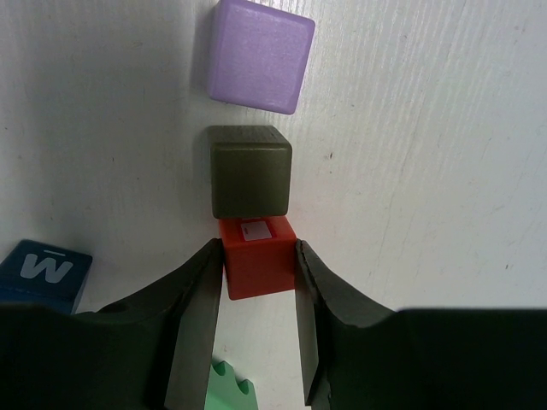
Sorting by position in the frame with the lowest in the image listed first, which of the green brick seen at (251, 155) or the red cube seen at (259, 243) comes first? the red cube
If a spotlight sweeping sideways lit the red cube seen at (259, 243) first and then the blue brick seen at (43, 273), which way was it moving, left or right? left
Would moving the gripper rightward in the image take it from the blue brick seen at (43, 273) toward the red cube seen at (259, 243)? yes
